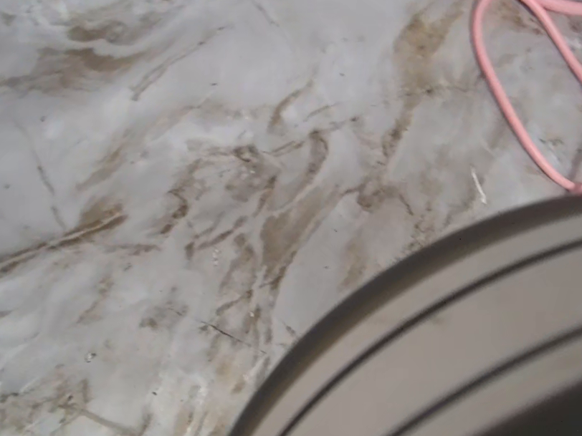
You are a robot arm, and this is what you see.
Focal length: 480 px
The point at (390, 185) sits 25 centimetres from the camera.
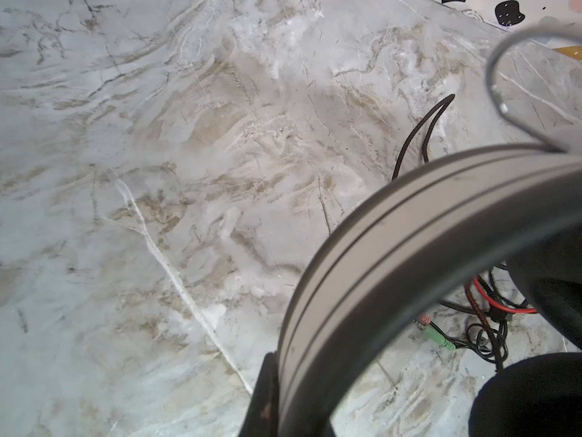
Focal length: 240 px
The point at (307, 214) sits 24 centimetres from the camera.
